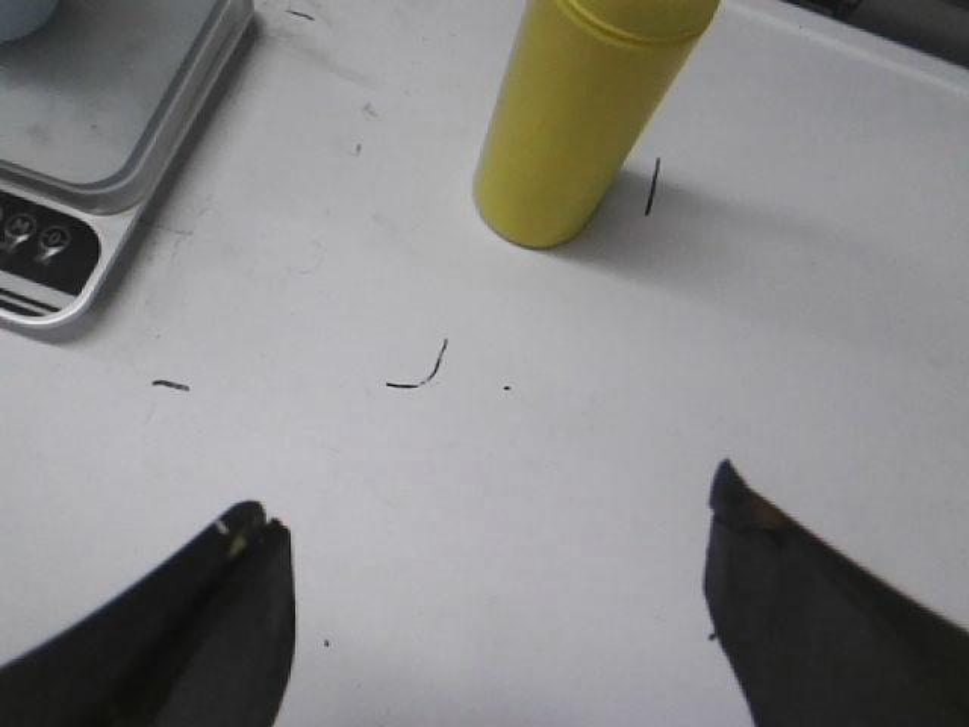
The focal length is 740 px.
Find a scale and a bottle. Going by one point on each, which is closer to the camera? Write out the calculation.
Scale: pixel (106, 90), depth ≈ 32.3 cm
Bottle: pixel (594, 64), depth ≈ 26.1 cm
Comparison: 26.1 < 32.3
Closer: bottle
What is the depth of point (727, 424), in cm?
36.3
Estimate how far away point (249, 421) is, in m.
0.321
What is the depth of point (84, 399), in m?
0.311
